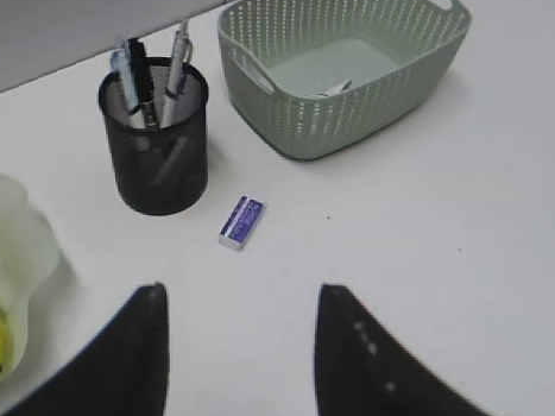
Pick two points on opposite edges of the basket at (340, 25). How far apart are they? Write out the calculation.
True size ≈ 21.7 cm
Opposite edges: (231, 99), (458, 2)
Size in pixels = √((458 - 231)² + (99 - 2)²) = 247 px
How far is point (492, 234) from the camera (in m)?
0.465
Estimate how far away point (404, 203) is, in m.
0.484
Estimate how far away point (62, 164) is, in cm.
51.1
